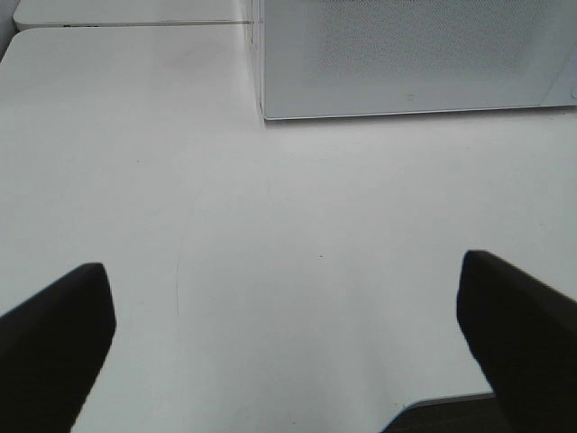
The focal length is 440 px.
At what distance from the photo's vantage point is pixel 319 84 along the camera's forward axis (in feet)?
1.55

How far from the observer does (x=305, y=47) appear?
439 mm

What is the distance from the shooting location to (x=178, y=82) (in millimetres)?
569

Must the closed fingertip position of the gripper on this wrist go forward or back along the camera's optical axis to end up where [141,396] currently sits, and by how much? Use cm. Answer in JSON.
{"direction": "forward", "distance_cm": 20.4}

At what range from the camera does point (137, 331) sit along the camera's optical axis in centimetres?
35.6

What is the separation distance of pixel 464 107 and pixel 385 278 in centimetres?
25.5

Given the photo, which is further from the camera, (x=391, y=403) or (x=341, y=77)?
(x=341, y=77)

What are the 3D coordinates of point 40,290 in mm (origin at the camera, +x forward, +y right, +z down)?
(375, -206, 78)

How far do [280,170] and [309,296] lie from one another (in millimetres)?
151

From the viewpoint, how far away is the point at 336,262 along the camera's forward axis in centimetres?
40.3

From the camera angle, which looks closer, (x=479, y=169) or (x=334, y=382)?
(x=334, y=382)

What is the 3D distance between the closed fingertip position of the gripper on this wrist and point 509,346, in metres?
0.05

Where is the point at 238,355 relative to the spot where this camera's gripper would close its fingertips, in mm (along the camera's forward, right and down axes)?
(225, -37, 91)

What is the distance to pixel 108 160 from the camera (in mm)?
477

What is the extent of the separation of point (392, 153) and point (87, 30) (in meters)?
0.47

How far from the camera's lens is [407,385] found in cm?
33.6

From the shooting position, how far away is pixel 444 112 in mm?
532

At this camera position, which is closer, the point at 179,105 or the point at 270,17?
the point at 270,17

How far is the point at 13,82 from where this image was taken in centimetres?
55.7

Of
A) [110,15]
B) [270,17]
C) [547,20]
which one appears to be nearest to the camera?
[270,17]

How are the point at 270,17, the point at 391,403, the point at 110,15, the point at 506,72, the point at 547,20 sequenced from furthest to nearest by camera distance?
the point at 110,15 > the point at 506,72 > the point at 547,20 > the point at 270,17 > the point at 391,403

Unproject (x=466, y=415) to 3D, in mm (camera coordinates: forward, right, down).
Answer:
(323, 129, 157)

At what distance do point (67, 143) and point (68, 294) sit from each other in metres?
0.45

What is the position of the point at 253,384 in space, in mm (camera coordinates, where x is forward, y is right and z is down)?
(332, -24, 139)

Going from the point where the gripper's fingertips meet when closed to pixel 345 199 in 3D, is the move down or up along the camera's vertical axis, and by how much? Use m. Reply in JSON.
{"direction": "up", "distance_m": 0.029}

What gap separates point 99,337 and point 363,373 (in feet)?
0.89

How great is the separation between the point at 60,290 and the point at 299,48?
0.38 metres
